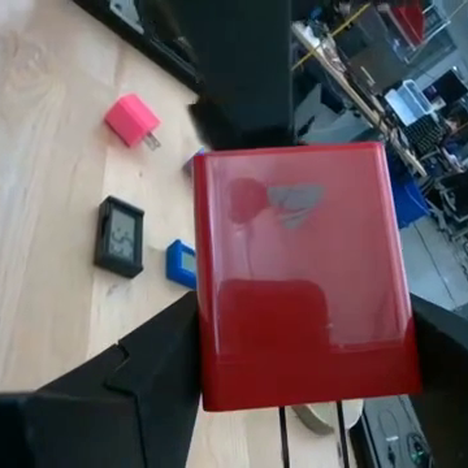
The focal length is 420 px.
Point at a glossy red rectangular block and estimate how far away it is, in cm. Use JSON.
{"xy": [310, 325], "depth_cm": 8.5}
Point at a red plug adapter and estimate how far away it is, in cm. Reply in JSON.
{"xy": [133, 121], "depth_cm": 40.2}
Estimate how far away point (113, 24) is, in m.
0.506
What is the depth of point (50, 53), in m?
0.396
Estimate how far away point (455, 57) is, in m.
5.136
